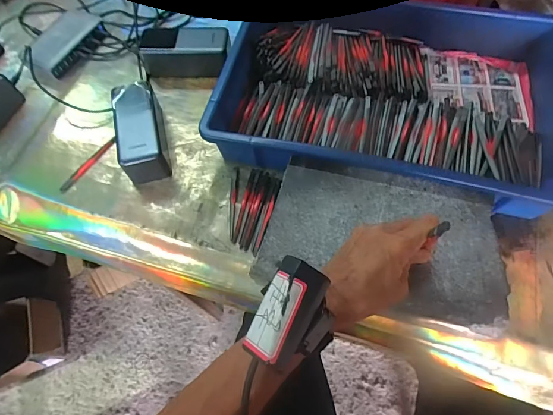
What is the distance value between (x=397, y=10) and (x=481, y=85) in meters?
0.162

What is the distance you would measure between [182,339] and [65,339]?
29.9 centimetres

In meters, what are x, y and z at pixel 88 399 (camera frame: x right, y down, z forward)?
(-0.446, 0.454, 0.843)

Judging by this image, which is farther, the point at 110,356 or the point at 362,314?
the point at 110,356

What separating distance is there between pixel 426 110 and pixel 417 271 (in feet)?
0.703

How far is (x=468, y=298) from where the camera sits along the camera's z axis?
0.343 metres

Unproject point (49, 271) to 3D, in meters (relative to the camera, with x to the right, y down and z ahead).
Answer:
(-0.585, 0.164, 0.915)

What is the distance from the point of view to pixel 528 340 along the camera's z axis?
38.1cm

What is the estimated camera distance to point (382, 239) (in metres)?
0.276

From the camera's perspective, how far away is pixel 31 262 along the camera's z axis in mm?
881

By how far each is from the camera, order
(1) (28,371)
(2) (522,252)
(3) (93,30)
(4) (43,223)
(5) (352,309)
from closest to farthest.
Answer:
(5) (352,309), (2) (522,252), (4) (43,223), (3) (93,30), (1) (28,371)

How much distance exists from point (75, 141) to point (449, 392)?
579 mm

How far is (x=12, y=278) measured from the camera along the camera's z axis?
0.830m

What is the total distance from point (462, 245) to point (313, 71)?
300mm

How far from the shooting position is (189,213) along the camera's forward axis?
44.8 cm

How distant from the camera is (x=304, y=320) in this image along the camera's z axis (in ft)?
0.776

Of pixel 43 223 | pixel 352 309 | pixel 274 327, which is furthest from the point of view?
pixel 43 223

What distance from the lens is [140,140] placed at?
0.443 metres

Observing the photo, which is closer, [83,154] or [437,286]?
[437,286]

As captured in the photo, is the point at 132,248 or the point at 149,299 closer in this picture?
the point at 132,248

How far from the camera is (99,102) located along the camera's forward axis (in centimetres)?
52.4

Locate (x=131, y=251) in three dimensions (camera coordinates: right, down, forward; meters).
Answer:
(-0.181, 0.054, 0.442)

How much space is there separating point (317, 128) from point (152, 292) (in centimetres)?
69.2
